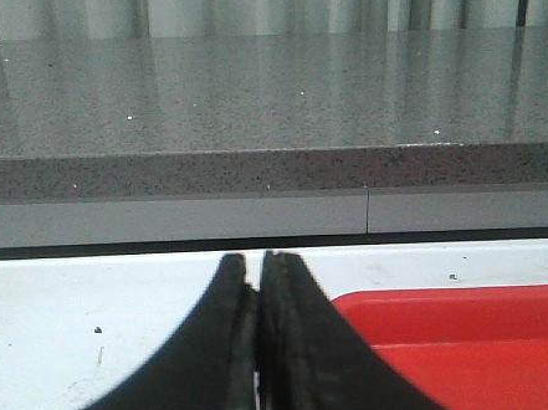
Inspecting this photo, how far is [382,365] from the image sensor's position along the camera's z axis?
0.263 feet

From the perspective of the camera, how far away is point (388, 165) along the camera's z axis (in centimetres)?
52.8

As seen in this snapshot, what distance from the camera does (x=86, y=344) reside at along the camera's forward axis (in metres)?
0.438

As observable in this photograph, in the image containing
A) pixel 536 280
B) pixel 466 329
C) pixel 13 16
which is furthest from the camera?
pixel 13 16

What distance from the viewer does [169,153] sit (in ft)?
1.705

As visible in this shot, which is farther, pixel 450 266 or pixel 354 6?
pixel 354 6

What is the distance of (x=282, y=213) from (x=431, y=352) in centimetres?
19.1

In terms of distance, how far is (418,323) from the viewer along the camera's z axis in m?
0.424

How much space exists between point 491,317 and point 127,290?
279 mm

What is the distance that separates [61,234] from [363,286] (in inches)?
10.84

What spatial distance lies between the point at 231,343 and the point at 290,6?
3.506 ft

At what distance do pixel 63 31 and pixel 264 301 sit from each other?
1.092 m

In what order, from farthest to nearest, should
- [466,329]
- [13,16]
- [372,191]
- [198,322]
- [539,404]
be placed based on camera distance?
[13,16], [372,191], [466,329], [539,404], [198,322]

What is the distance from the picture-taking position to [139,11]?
1.080m

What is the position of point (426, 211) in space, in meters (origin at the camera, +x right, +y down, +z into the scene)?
(0.139, 0.006, 0.561)

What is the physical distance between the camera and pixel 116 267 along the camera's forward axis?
536 mm

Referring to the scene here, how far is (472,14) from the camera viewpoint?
112.0 centimetres

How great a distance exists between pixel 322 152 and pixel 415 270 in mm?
126

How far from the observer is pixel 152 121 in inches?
23.91

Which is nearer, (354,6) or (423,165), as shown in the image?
(423,165)

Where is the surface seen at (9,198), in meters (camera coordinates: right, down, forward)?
(-0.232, -0.006, 0.534)

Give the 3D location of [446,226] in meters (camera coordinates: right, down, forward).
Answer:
(0.159, 0.020, 0.570)

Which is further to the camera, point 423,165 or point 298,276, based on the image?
point 423,165
